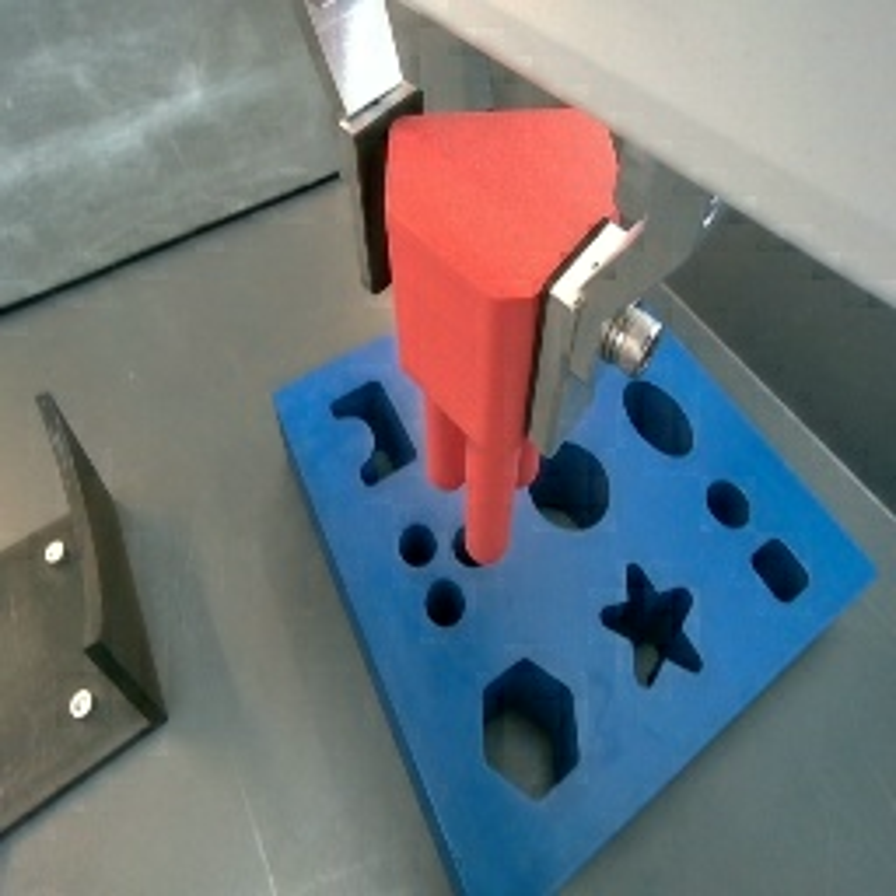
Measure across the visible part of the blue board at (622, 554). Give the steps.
Actual size ~ 23.1 cm
Edge pixels: (367, 654), (798, 487)
Size in pixels = sqrt((798 - 367)**2 + (654 - 487)**2) = 462 px
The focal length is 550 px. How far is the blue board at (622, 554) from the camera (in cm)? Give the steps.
Depth = focal length * actual size / size in pixels = 550 * 23.1 / 462 = 27.5 cm
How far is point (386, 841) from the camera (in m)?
0.248
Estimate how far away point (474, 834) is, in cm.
20.5
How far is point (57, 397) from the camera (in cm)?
37.0
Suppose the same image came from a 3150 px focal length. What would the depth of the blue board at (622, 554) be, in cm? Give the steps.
Depth = focal length * actual size / size in pixels = 3150 * 23.1 / 462 = 157.5 cm
